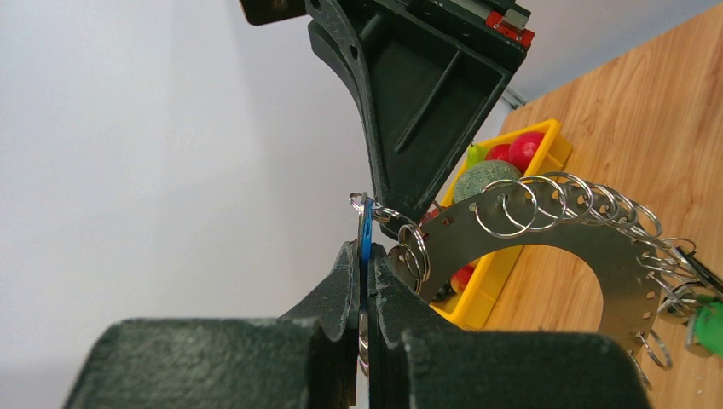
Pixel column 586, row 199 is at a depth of 14.8 cm.
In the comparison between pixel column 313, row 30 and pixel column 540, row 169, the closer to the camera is pixel column 313, row 30.
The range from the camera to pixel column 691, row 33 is 53.5 cm.
